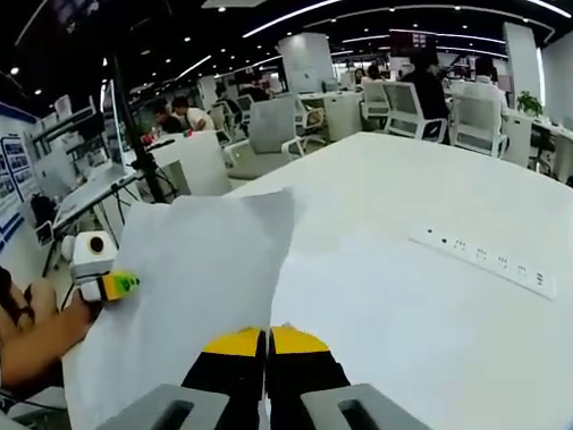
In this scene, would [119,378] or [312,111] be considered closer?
[119,378]

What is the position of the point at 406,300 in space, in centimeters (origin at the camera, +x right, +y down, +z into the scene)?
(15.2, 10.4, 25.8)

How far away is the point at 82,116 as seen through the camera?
291.7 centimetres

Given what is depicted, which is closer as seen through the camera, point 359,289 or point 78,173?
point 359,289

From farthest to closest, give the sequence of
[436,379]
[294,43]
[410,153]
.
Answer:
[294,43] > [410,153] > [436,379]

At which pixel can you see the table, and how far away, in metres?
[446, 320], 0.216 metres

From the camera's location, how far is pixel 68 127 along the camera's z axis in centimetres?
283.1

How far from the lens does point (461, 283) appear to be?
0.830ft

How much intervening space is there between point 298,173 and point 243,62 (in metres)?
6.11

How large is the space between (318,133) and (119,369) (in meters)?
3.95

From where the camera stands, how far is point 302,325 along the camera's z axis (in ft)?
0.85

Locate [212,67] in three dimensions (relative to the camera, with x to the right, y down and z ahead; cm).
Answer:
(-177.5, -377.0, 501.4)

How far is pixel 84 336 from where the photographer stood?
24.4cm

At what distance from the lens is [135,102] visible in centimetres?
449.2

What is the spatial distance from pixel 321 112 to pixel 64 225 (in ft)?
11.17

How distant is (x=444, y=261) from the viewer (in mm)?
294

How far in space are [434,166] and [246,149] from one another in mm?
1905

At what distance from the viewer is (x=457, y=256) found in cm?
29.3
